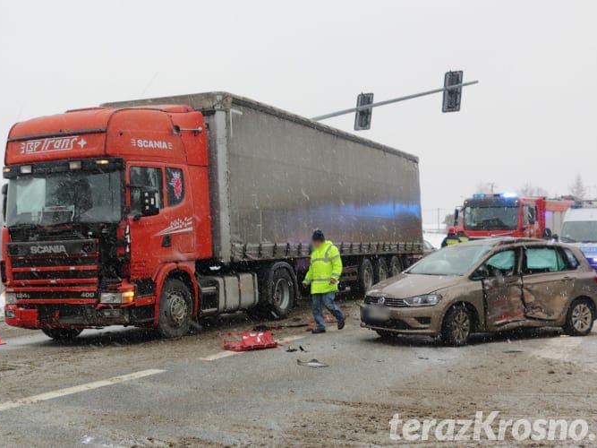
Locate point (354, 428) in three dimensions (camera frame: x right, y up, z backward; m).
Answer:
(0.45, -1.65, -6.10)

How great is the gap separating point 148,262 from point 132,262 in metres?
0.33

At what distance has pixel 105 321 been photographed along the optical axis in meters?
10.9

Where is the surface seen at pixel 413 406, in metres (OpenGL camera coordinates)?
(1.05, -1.65, -6.87)

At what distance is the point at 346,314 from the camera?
1599 cm

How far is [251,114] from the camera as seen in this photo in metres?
14.0

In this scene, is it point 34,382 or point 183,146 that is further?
point 183,146

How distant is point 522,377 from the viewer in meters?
8.28

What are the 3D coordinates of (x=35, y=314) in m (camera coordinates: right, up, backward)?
(-3.94, -1.35, -11.30)

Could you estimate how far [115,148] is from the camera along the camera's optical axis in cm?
1105

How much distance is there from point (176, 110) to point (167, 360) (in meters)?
4.68

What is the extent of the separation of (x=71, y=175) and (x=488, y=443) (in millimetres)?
7619

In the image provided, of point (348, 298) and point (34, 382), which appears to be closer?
point (34, 382)

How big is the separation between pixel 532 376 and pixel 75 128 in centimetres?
730

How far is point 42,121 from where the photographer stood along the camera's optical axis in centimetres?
1174

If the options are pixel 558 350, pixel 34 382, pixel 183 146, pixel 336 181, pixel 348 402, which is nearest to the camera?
pixel 348 402

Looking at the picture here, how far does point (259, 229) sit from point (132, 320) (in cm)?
381

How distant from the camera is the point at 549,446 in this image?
18.4ft

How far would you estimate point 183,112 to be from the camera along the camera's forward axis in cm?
1264

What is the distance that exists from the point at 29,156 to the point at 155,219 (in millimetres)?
2180

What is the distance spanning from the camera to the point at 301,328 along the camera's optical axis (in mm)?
13477

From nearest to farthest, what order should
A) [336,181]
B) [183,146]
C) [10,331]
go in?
[183,146]
[10,331]
[336,181]

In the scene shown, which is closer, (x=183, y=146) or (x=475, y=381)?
(x=475, y=381)
